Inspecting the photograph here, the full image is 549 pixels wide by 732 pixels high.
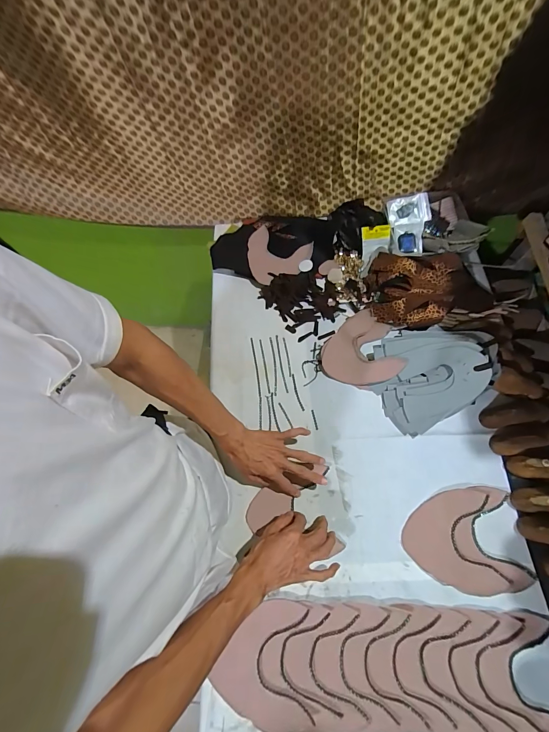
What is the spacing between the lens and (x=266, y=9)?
0.568 metres

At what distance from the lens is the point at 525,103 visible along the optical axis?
0.674 meters

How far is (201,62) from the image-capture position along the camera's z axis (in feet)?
2.121

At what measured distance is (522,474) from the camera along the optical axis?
596 millimetres

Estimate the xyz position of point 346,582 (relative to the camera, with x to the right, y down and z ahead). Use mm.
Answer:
(127, 381, 553)

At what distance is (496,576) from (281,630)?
0.381 metres

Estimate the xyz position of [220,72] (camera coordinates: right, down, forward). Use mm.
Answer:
(-115, -618, 661)

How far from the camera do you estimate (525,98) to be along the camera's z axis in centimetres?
66.8

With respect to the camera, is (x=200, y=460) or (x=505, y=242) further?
(x=505, y=242)

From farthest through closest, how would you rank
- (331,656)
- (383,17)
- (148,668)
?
(383,17), (331,656), (148,668)

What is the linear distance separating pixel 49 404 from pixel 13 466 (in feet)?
0.182

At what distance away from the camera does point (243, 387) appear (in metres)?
0.696

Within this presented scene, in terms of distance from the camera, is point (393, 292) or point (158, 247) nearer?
point (393, 292)

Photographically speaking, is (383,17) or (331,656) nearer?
(331,656)

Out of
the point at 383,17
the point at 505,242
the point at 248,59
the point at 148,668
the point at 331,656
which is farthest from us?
the point at 505,242

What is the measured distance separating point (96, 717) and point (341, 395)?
1.873 feet

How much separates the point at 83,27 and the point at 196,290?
2.818 feet

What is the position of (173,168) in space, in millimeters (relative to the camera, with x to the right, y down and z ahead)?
(-279, -543, 866)

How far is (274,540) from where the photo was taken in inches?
19.72

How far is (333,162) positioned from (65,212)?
820 mm

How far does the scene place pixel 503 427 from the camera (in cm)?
63.3

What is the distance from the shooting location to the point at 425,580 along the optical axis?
54.9 centimetres

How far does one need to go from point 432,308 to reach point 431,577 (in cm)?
52.0
